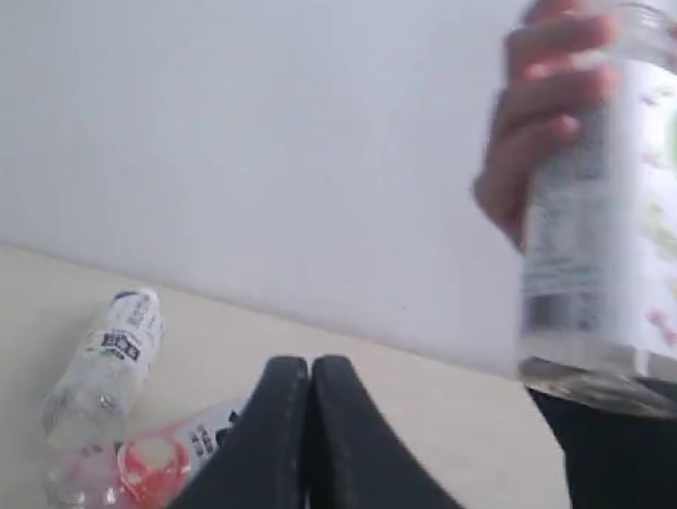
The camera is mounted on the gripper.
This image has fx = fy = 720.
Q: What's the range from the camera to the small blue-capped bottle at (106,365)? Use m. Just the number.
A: 0.58
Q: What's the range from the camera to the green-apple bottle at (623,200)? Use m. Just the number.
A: 0.22
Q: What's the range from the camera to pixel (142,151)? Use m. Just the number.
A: 0.77
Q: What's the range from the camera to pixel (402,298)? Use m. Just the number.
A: 0.76
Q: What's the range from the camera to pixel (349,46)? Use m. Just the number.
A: 0.66
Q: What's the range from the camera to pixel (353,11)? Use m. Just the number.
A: 0.65
